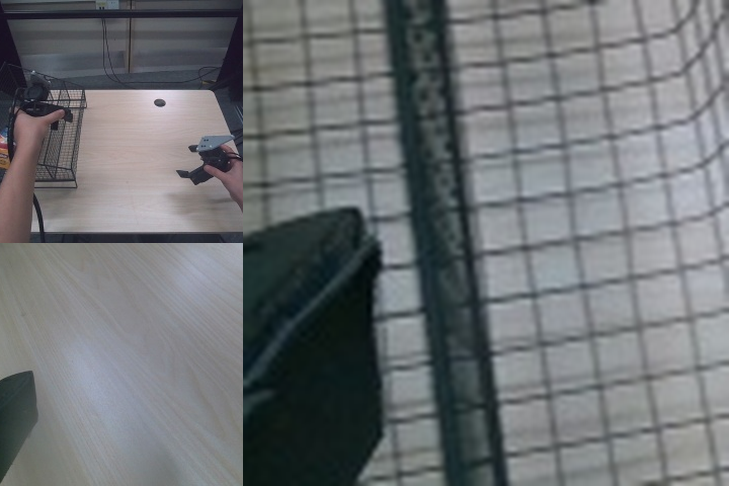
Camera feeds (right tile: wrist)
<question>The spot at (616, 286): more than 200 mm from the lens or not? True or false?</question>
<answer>true</answer>
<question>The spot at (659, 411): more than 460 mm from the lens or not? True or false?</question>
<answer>false</answer>
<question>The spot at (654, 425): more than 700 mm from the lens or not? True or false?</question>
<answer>false</answer>
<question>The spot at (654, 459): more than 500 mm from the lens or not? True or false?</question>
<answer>false</answer>
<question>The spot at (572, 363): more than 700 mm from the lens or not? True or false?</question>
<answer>false</answer>
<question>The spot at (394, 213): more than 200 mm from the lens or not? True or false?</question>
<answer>true</answer>
